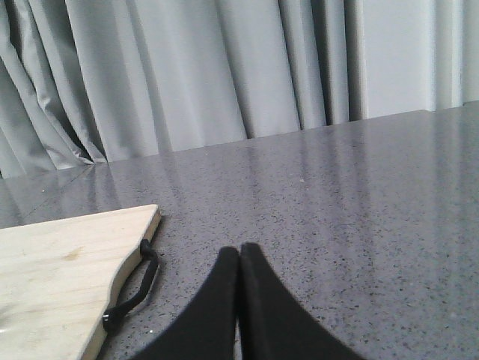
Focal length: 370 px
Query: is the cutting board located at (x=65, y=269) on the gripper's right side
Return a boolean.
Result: false
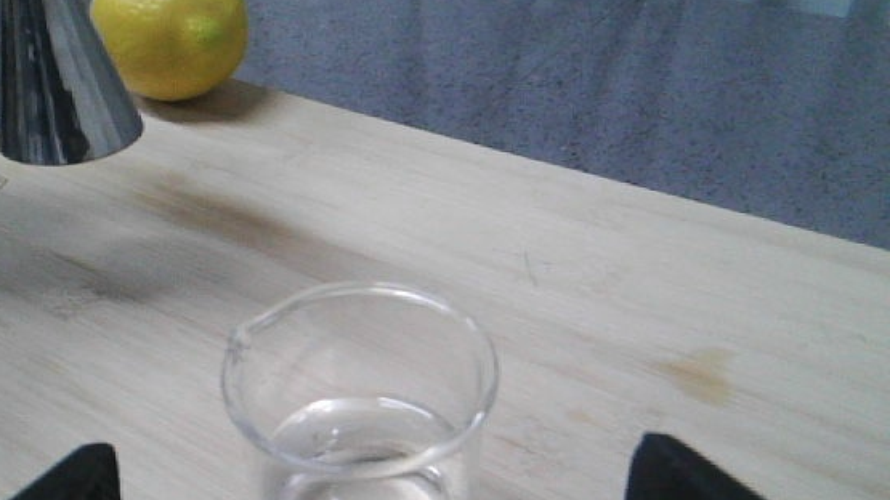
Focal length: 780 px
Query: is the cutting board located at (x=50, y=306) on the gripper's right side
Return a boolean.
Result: false
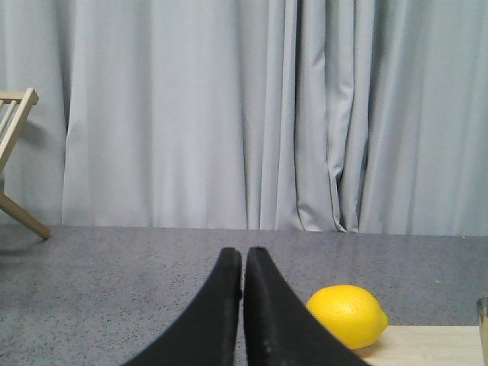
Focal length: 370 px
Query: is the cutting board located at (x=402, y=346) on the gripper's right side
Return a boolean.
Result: true
